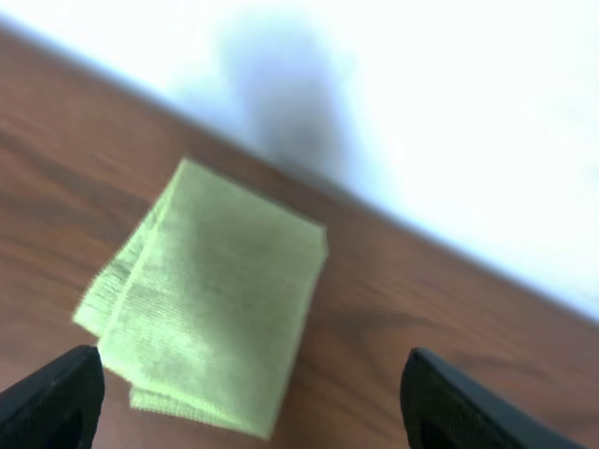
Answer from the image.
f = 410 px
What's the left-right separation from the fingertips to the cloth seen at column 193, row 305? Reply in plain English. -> I'd say 40 mm left.
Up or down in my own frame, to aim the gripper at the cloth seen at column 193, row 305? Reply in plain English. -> It's down.
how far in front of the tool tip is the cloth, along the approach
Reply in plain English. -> 167 mm in the pointing direction.
